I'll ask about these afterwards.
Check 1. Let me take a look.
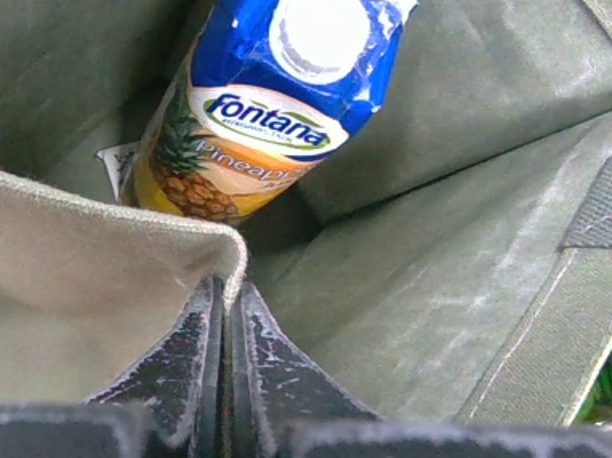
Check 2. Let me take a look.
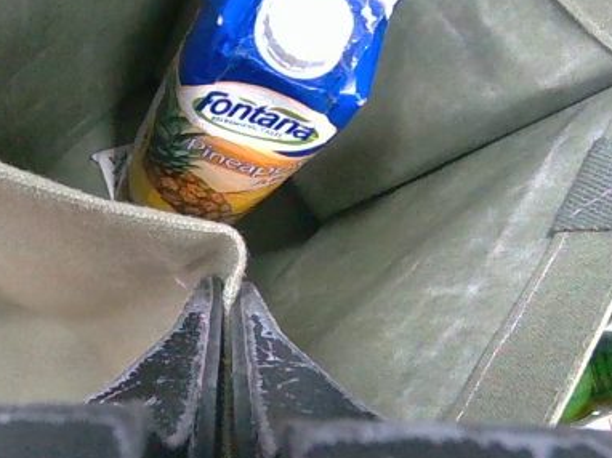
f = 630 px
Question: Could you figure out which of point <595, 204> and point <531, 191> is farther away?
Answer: Point <531, 191>

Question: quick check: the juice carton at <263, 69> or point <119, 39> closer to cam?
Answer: The juice carton at <263, 69>

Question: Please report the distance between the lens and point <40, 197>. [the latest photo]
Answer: 0.120 m

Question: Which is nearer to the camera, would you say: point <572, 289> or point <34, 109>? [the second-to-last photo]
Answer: Point <572, 289>

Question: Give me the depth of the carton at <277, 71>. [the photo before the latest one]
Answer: 0.211 m

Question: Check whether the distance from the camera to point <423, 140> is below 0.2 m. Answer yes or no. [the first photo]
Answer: No

